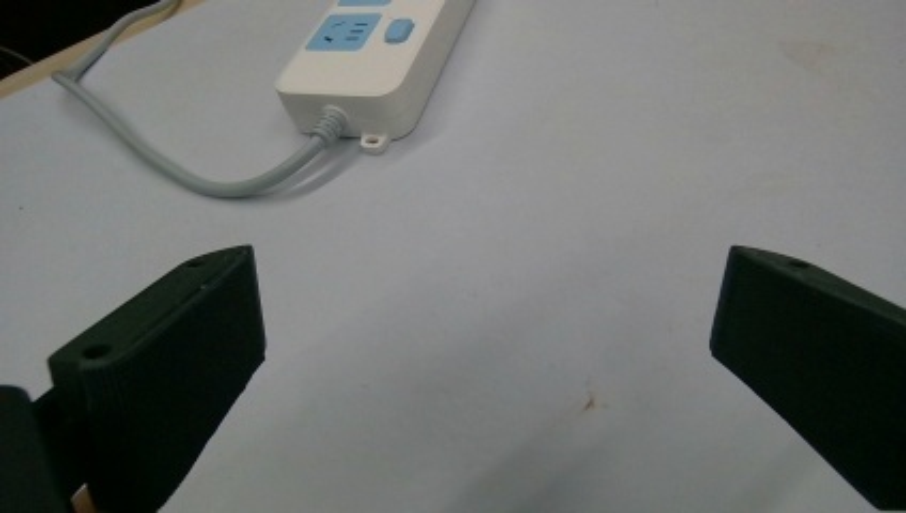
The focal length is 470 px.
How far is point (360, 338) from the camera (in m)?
0.18
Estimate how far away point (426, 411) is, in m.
0.16
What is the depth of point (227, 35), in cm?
33.0
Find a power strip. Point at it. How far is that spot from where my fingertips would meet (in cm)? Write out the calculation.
Where the fingertips would meet: at (494, 265), depth ≈ 11.2 cm
Power strip: at (366, 67), depth ≈ 22.6 cm
Forward = object depth - fingertip depth = 22.6 - 11.2 = 11.4 cm
Right of the fingertips ≈ -5.2 cm
Down from the fingertips ≈ -9.5 cm
Total distance = sqrt(forward^2 + right^2 + down^2) = sqrt(11.4^2 + (-5.2)^2 + (-9.5)^2) = 15.7 cm
